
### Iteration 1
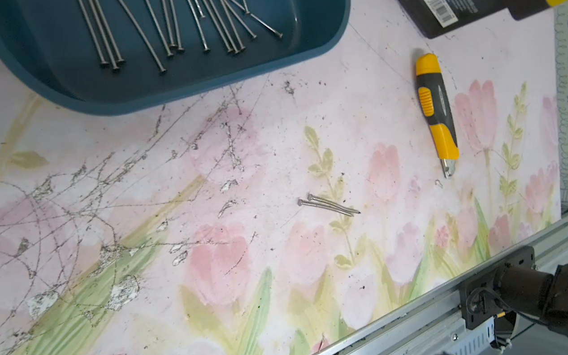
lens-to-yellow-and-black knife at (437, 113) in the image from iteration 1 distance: 38.8 cm

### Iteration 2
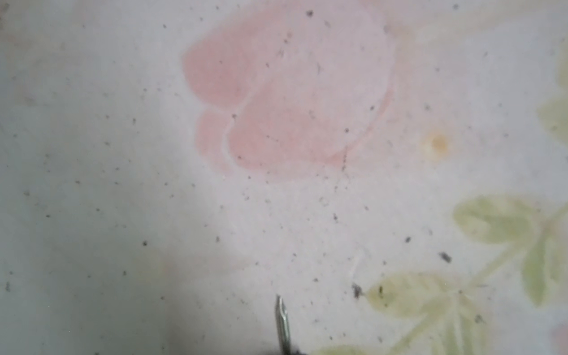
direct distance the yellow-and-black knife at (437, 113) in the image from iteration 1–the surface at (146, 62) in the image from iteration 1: 33.4 cm
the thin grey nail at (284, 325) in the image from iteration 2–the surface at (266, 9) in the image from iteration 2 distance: 9.3 cm
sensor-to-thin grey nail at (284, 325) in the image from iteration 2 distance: 9.4 cm
